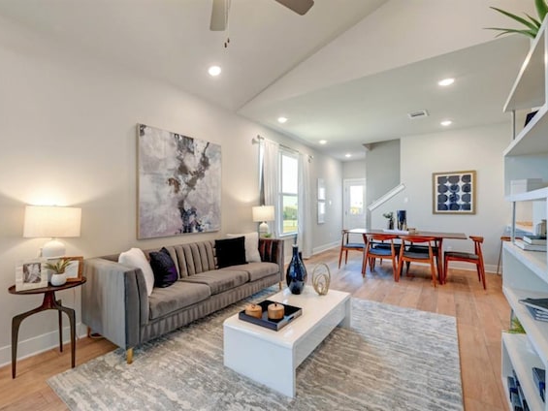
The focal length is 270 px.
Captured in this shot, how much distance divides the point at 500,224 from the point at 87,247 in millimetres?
6387

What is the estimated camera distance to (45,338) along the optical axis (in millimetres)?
2296

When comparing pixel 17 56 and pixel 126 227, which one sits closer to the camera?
pixel 17 56

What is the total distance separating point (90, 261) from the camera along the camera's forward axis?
2.41m

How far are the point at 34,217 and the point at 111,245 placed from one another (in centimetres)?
86

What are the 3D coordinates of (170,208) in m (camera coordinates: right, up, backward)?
(-1.28, -0.04, -3.31)

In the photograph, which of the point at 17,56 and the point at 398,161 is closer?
the point at 17,56

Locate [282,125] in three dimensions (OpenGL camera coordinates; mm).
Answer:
(159, 1509, -5118)

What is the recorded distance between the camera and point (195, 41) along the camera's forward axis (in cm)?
289

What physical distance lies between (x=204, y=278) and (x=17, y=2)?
9.26 ft

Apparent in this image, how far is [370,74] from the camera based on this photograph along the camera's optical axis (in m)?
3.14

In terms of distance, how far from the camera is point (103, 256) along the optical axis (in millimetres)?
2663

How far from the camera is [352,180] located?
8853 millimetres

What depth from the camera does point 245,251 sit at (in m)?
3.80

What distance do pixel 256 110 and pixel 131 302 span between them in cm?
332

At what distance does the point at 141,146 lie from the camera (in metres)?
3.01

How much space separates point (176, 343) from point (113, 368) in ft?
1.63

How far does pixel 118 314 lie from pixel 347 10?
3733mm

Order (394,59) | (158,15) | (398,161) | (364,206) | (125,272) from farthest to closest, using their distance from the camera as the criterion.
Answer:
1. (364,206)
2. (398,161)
3. (394,59)
4. (158,15)
5. (125,272)

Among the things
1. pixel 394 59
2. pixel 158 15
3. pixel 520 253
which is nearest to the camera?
pixel 520 253

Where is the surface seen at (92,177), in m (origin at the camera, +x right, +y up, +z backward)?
(-1.80, 0.27, -2.65)

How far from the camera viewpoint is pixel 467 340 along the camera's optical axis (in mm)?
2475

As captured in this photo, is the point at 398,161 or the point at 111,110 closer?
the point at 111,110
